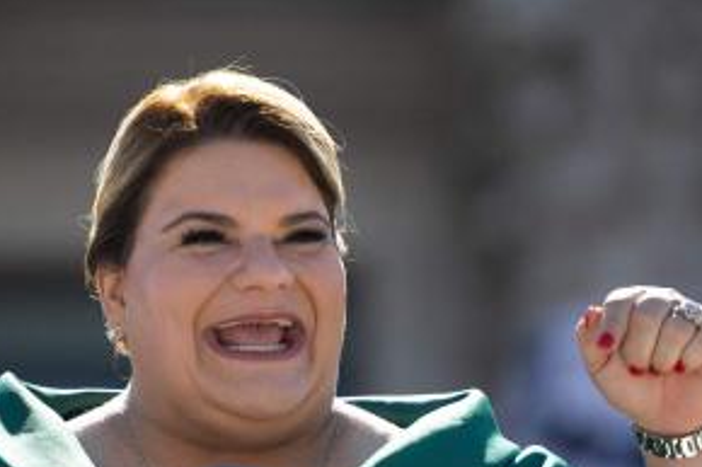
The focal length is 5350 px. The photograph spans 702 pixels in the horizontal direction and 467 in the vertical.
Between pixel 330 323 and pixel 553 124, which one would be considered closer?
pixel 330 323

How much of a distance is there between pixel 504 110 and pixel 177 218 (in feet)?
33.4

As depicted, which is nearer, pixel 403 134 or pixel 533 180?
pixel 533 180

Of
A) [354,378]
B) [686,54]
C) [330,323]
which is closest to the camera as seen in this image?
[330,323]

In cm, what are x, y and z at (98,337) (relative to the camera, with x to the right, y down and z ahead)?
(-85, 35, 1790)

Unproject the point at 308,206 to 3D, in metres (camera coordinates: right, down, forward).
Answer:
(-0.04, -0.03, 5.22)

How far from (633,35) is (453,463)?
390 inches

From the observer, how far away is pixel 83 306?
59.7 ft

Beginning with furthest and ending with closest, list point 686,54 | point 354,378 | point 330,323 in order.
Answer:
point 354,378 > point 686,54 > point 330,323

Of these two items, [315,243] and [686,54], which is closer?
[315,243]

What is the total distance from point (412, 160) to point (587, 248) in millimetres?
3172

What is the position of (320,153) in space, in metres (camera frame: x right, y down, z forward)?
(-0.03, -0.08, 5.30)

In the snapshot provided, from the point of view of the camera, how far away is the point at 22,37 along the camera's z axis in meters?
17.6

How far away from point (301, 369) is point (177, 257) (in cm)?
16

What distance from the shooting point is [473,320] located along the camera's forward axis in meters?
17.2

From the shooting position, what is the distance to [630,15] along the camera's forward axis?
1501 centimetres

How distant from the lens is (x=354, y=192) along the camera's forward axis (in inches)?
715

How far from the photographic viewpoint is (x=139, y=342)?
533 centimetres

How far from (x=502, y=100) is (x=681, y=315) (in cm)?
1098

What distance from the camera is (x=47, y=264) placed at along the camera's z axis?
1823cm

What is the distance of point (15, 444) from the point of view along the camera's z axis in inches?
205

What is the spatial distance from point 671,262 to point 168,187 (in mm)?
9572

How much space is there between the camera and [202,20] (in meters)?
17.5
